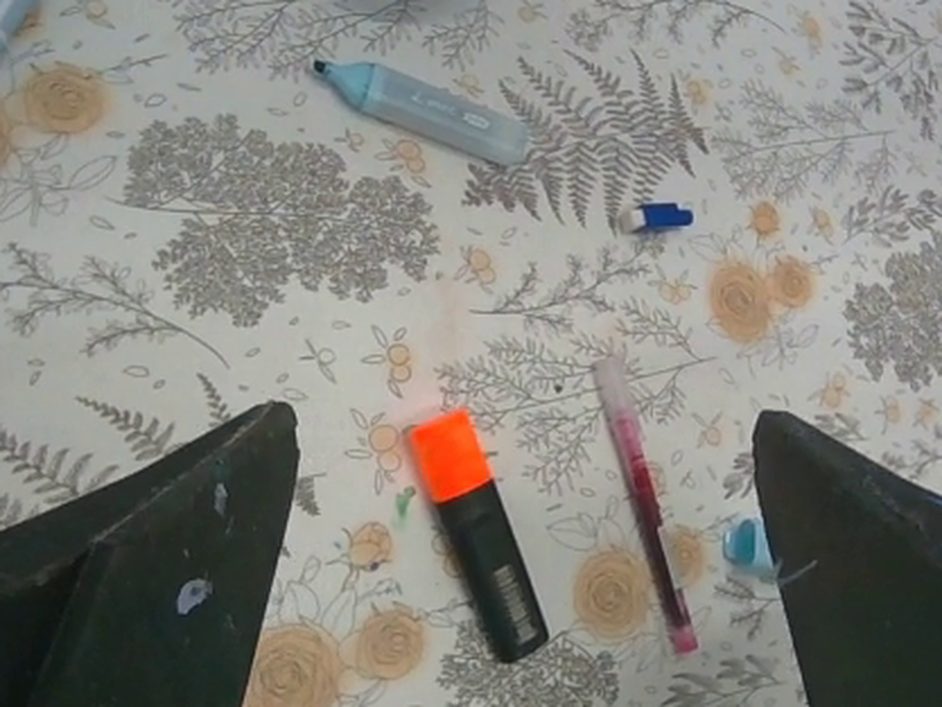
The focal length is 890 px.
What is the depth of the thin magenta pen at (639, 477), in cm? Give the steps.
Actual span ≈ 14.2 cm
Endpoints: (604, 356), (690, 651)
Span in pixels = sqrt((690 - 604)^2 + (651 - 356)^2) = 307 px
Distance = focal length * actual span / span in pixels = 890 * 14.2 / 307 = 41.2 cm
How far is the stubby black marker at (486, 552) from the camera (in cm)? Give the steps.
Actual span ≈ 10.3 cm
Endpoints: (436, 420), (525, 655)
Span in pixels = sqrt((525 - 436)^2 + (655 - 420)^2) = 251 px
Distance = focal length * actual span / span in pixels = 890 * 10.3 / 251 = 36.5 cm
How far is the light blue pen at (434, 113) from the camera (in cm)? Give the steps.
Actual span ≈ 10.3 cm
Endpoints: (315, 67), (528, 149)
Span in pixels = sqrt((528 - 315)^2 + (149 - 67)^2) = 228 px
Distance = focal length * actual span / span in pixels = 890 * 10.3 / 228 = 40.2 cm
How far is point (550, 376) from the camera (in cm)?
41.4
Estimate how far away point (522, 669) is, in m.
0.375
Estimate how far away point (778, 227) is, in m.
0.503
